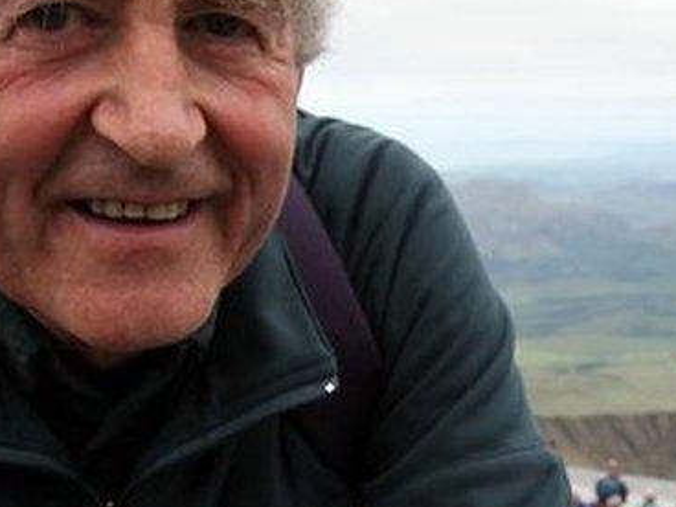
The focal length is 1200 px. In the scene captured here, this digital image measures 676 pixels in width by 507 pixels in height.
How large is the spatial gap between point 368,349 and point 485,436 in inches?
8.9

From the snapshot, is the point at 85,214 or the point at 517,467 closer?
the point at 85,214

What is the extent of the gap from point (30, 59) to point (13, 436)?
1.59 ft

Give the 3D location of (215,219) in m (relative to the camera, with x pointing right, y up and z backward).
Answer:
(-0.16, 0.05, -1.58)

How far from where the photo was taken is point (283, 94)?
5.16 ft

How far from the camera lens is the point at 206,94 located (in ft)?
4.87

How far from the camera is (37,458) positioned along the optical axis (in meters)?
1.53

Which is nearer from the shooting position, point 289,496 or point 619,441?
point 289,496

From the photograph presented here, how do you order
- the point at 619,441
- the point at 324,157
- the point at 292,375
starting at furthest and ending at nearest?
the point at 619,441
the point at 324,157
the point at 292,375

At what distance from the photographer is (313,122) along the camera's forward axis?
2200 millimetres

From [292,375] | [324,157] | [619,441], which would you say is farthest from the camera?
[619,441]

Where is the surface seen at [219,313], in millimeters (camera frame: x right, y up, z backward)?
(-173, -86, -1746)

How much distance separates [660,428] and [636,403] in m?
22.7

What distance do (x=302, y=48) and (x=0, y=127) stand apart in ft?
1.44

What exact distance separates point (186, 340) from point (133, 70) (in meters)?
0.41

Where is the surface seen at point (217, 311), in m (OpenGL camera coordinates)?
(-0.18, -0.08, -1.75)

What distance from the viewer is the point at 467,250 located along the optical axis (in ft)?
6.65

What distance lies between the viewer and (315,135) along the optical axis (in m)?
2.13

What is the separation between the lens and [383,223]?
1968 millimetres

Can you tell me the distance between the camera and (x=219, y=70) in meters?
1.51

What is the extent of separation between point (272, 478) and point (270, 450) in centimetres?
4

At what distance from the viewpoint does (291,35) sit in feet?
5.19

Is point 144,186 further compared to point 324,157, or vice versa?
point 324,157
